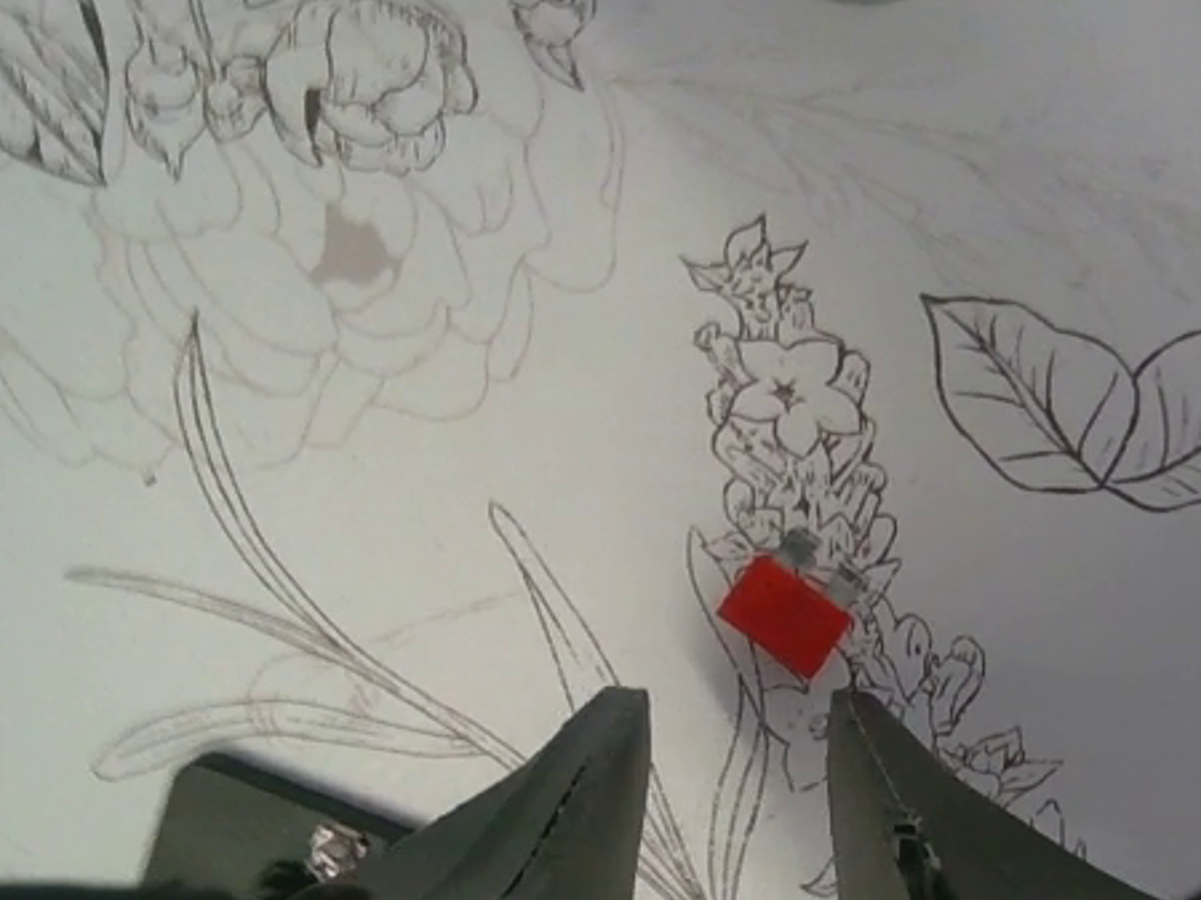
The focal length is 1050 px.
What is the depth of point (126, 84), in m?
0.16
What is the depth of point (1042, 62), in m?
0.16
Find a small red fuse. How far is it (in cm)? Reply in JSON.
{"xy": [793, 618], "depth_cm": 16.8}
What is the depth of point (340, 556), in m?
0.17
